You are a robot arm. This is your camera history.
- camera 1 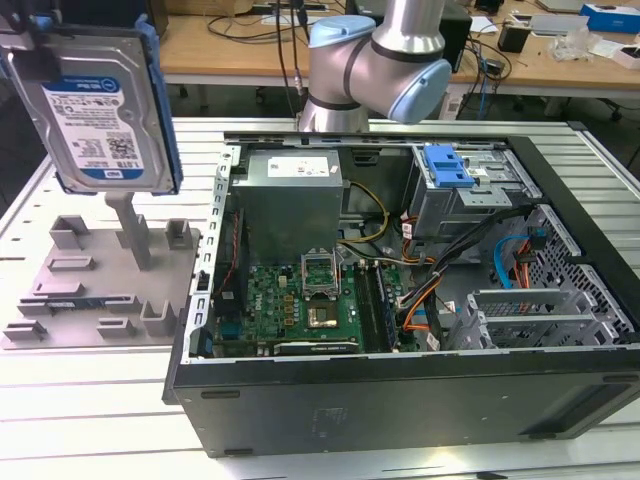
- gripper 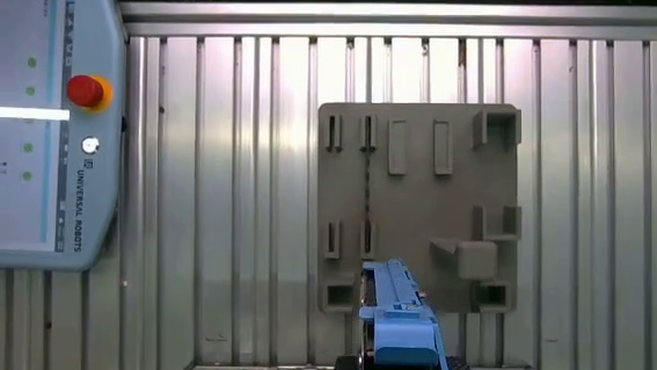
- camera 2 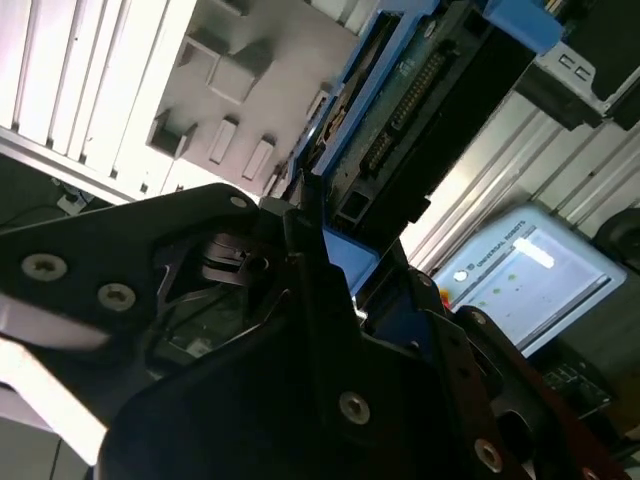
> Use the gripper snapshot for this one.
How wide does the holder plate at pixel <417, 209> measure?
Somewhere near 8.0 in.
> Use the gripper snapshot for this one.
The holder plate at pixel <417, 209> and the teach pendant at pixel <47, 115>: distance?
Around 15.0 in, point to point.
